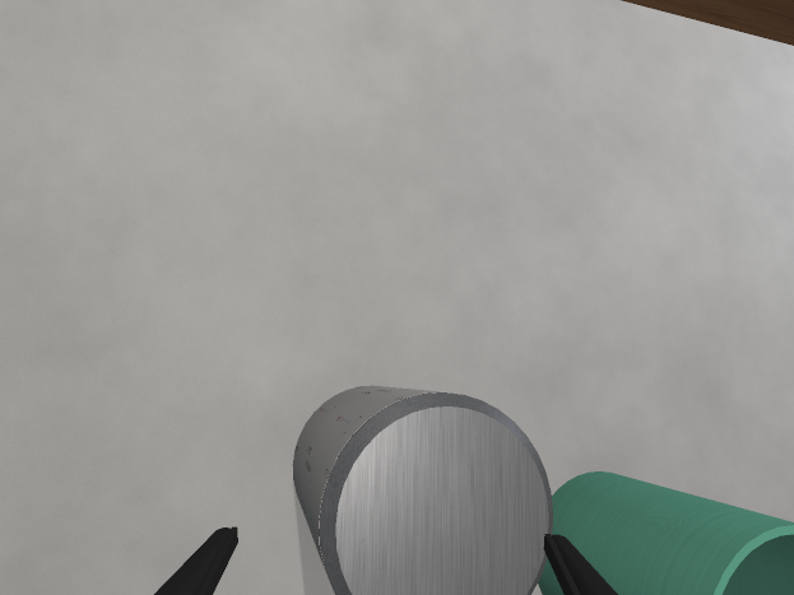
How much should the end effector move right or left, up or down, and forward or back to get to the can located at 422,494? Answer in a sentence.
Relative to the jaws and in their own frame, the can located at 422,494 is 9 millimeters to the right, 8 millimeters up and 8 millimeters forward.
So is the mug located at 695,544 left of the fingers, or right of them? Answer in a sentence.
To bring the tool in line with the mug located at 695,544, nudge it right.
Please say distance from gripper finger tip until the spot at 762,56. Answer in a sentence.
Measured from the fingertips, the spot at 762,56 is 415 millimeters away.
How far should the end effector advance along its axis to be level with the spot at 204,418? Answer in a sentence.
Along the tool axis, the spot at 204,418 sits beyond the tool tip by 96 millimeters.
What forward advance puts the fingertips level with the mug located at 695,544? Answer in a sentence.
The approach depth from the fingertips to the mug located at 695,544 is about 44 millimeters.
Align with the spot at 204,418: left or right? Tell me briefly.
The spot at 204,418 is positioned to the gripper's left.
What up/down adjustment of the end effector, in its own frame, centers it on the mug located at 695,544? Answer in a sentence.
Measured in the wrist cam image, the mug located at 695,544's vertical distance from the end effector's aim line is 30 millimeters down.
